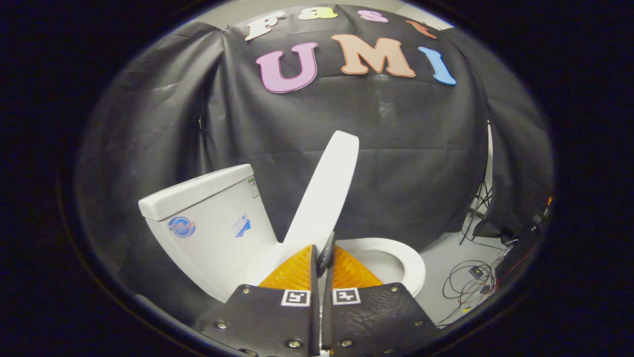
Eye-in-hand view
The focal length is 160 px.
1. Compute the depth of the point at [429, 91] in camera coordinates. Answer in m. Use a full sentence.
Relative to the camera, the point at [429, 91] sits at a depth of 0.489 meters.
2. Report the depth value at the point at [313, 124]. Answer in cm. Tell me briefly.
The point at [313, 124] is at a depth of 62.3 centimeters.
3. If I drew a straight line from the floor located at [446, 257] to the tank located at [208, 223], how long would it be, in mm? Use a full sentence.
Measured point to point, the floor located at [446, 257] and the tank located at [208, 223] are 1013 millimeters apart.
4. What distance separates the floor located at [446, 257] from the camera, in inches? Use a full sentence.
The floor located at [446, 257] has a depth from the camera of 23.0 inches.
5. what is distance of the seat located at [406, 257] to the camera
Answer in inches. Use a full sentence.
The seat located at [406, 257] has a depth from the camera of 13.6 inches.
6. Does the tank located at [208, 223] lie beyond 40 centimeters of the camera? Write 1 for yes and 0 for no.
0
